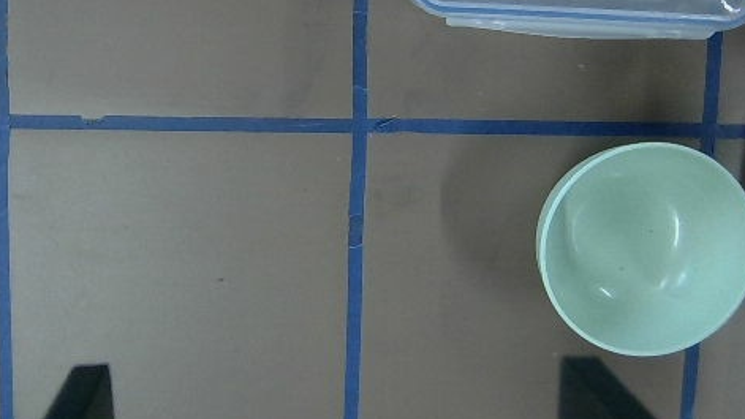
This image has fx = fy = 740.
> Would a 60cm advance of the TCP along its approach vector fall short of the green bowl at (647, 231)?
no
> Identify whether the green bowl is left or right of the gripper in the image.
right
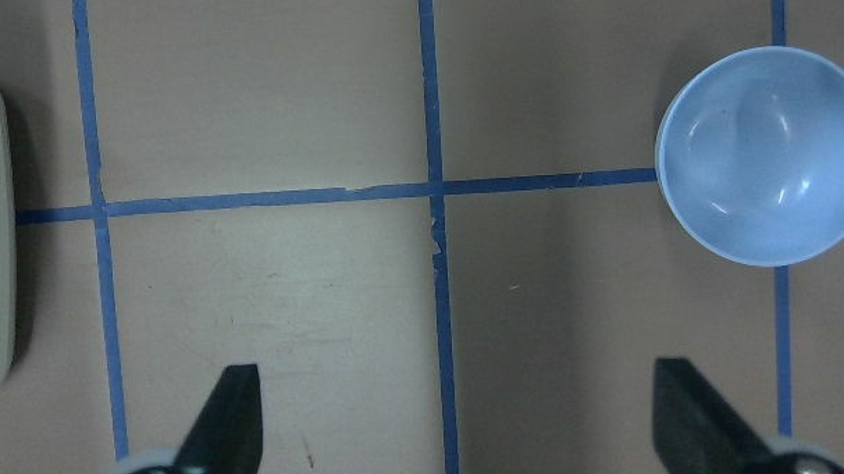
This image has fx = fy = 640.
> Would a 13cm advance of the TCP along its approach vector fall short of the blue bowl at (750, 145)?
yes
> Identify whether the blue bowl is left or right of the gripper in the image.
right
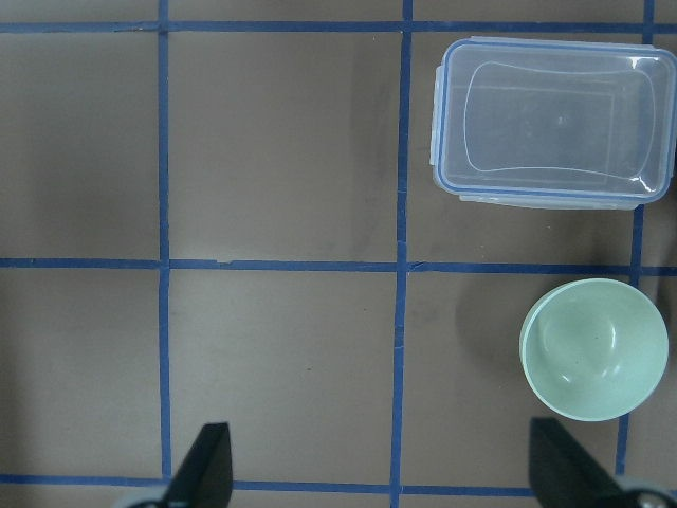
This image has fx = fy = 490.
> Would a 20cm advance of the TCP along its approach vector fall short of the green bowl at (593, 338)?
yes
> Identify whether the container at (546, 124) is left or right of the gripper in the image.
right
